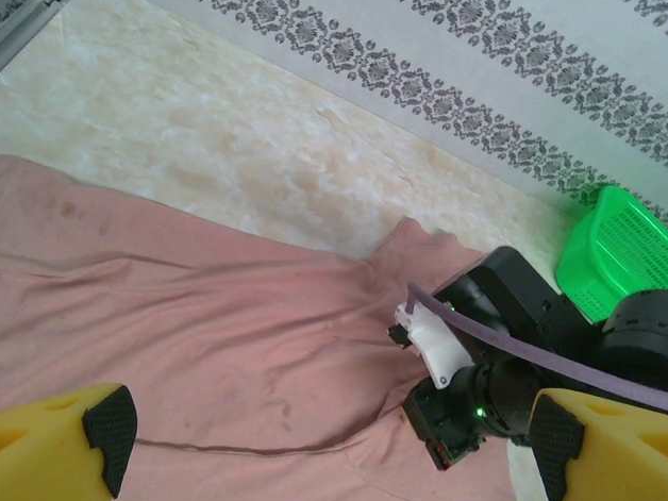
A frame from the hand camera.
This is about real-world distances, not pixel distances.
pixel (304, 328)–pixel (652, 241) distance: 70.3 centimeters
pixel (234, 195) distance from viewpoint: 49.4 centimeters
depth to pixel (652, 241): 76.6 centimeters
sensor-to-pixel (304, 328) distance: 44.1 centimeters
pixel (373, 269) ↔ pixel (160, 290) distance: 25.8 centimeters
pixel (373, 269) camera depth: 53.5 centimeters
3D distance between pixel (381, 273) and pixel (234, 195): 20.6 centimeters
